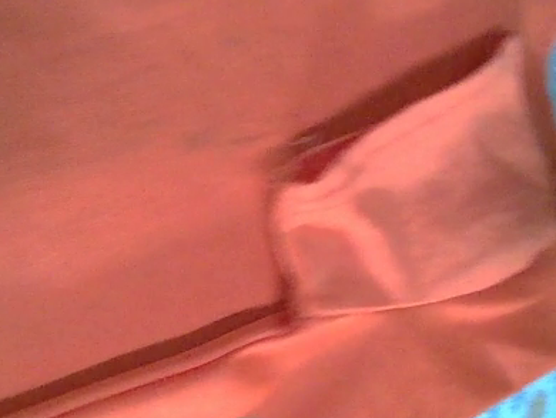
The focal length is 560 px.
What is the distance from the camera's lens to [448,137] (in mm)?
271

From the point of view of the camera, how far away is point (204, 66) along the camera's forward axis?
0.635 ft

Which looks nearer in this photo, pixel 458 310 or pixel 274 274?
pixel 274 274

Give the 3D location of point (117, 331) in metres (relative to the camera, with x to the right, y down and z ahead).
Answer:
(-0.053, 0.040, 0.176)

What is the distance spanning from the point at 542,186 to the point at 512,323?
2.93 inches

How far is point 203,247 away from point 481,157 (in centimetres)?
15.9

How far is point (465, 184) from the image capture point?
279 mm

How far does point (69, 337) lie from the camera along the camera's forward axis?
16.6 cm

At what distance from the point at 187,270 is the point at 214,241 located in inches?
0.57

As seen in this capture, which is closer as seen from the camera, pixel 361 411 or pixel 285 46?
pixel 285 46

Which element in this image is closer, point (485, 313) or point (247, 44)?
point (247, 44)

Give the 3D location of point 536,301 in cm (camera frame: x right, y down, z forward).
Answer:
(13.7, 5.0, 30.7)

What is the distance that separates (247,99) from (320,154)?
0.123 feet

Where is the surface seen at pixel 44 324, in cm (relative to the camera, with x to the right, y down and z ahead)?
(-7.1, 3.5, 16.2)

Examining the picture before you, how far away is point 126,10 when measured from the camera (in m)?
0.176

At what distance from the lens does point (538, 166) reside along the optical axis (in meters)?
0.310

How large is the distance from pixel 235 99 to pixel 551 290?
0.215 metres

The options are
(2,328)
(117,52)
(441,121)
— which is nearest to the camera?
(2,328)

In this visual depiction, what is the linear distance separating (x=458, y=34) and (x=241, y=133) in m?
0.130

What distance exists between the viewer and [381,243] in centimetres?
24.8

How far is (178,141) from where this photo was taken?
18.9cm

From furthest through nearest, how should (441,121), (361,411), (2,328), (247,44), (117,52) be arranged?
1. (441,121)
2. (361,411)
3. (247,44)
4. (117,52)
5. (2,328)

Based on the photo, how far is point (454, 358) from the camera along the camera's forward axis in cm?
27.4
